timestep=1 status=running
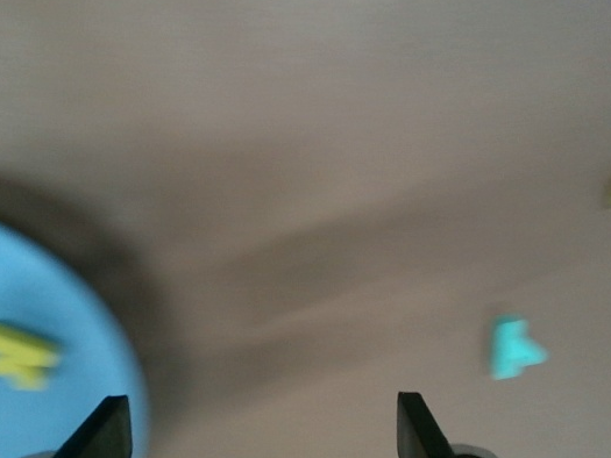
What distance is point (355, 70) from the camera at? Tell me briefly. The depth at point (355, 70) is 19.0 centimetres.
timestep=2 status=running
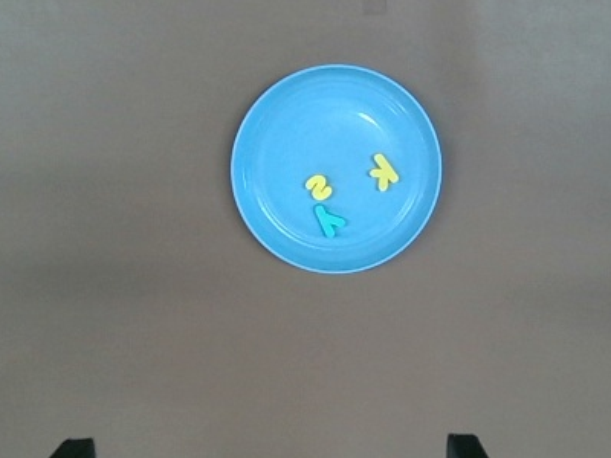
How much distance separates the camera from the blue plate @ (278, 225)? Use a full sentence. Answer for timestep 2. The blue plate @ (278, 225) lies at roughly 58.3 centimetres from the camera.
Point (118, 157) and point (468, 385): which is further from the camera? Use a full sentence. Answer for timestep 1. Between point (118, 157) and point (468, 385), the object deeper in the scene is point (468, 385).
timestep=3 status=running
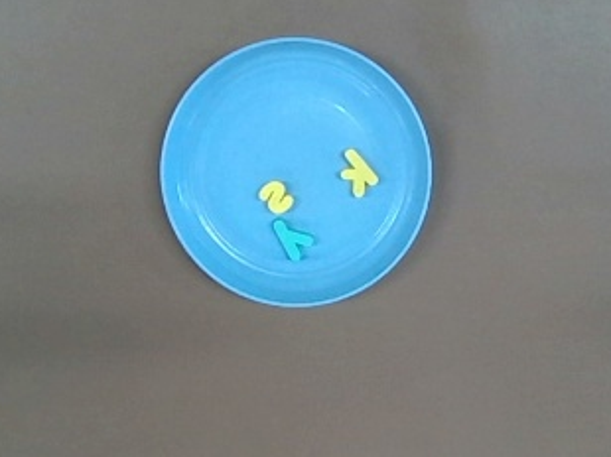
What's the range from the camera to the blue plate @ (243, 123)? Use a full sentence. The distance between the lens and the blue plate @ (243, 123) is 56.8 centimetres.
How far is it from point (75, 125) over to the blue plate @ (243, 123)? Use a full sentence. distance from point (75, 125) to the blue plate @ (243, 123) is roughly 12.7 centimetres
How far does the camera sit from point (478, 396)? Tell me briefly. The distance from the camera to point (478, 396) is 62.1 centimetres.
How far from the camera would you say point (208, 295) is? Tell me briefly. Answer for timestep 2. The distance between the lens and point (208, 295) is 61.0 centimetres.
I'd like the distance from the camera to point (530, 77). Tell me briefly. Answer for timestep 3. Point (530, 77) has a depth from the camera of 56.9 centimetres.
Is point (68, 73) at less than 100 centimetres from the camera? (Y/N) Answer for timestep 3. Y
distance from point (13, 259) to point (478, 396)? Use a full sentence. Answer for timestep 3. In the real scene, point (13, 259) and point (478, 396) are separated by 38.8 centimetres, point to point.
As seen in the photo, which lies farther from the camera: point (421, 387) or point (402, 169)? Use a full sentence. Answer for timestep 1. In terms of distance to the camera, between point (421, 387) and point (402, 169) the larger belongs to point (421, 387).
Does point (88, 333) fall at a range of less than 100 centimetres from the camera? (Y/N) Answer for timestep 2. Y
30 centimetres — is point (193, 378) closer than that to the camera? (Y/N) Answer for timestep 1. Y
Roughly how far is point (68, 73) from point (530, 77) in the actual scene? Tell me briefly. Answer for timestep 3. distance from point (68, 73) to point (530, 77) is roughly 34.3 centimetres
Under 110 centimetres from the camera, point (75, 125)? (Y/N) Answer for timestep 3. Y
